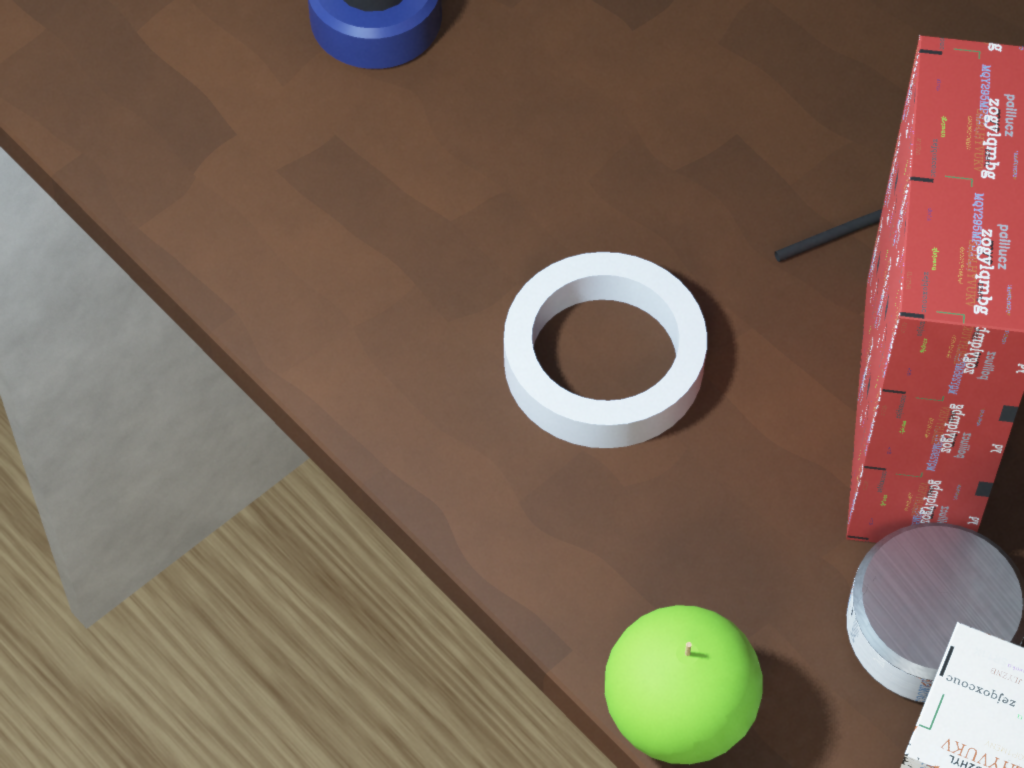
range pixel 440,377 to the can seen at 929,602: 0.28m.
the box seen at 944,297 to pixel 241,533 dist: 1.12m.
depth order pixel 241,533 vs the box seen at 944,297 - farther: Pixel 241,533.
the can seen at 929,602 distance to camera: 1.27m.
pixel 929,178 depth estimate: 1.18m.
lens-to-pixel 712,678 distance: 1.22m.
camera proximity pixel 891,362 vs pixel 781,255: Pixel 891,362.
